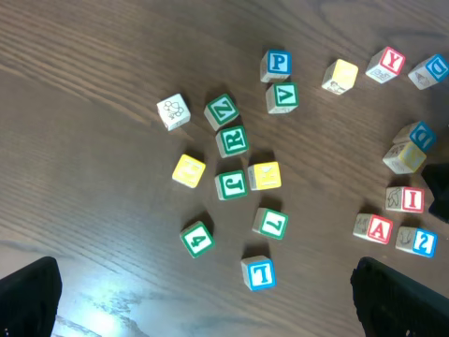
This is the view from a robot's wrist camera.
- If this image were projected onto a thin screen and watched from in front of the screen, would the red-bordered block seen at (412, 197) appear to the left or right of the yellow cube seen at (190, 168)?
- Right
- If a vertical crop line were drawn between the red-bordered block seen at (412, 197) and the yellow cube seen at (190, 168), which side, left or right, should you keep to retain the red-bordered block seen at (412, 197)?
- Right
